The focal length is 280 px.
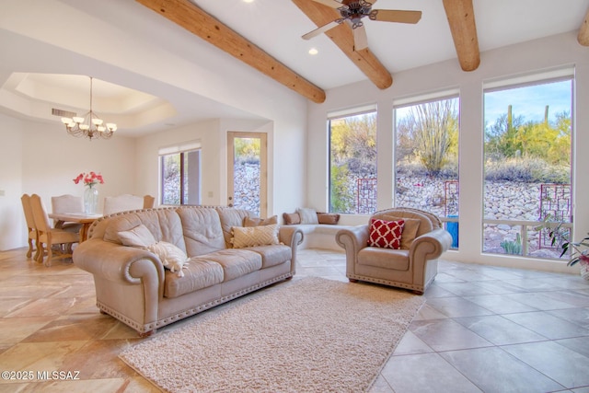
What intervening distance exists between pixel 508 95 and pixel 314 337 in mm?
4750

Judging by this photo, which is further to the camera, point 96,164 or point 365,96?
point 96,164

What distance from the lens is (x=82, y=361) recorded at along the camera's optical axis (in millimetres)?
1889

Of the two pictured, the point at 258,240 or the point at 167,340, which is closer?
the point at 167,340

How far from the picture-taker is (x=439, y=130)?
195 inches

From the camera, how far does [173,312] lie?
2.36m

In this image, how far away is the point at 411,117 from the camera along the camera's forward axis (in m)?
5.19

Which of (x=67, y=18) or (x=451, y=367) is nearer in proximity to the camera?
(x=451, y=367)

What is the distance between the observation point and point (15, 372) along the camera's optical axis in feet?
5.79

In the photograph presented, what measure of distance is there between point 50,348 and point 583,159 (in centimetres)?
621

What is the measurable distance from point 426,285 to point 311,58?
3.80 metres

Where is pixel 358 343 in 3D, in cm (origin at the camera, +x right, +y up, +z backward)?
(48, -110, -211)

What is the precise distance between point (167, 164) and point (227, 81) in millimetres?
3191

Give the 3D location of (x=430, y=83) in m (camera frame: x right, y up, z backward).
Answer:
(2.35, 1.96, -4.87)

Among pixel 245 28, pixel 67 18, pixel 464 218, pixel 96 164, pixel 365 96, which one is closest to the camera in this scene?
pixel 67 18

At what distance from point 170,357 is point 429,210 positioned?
460cm

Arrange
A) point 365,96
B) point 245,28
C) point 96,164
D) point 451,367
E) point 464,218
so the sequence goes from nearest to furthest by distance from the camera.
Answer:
point 451,367 < point 245,28 < point 464,218 < point 365,96 < point 96,164

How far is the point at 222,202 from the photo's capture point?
527cm

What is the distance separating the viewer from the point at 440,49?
4.38 m

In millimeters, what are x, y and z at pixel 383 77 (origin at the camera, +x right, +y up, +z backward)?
(1574, 2105, -4980)

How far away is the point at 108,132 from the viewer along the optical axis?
5.84m

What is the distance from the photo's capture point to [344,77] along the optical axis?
5410 mm

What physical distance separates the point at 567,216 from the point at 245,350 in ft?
15.8
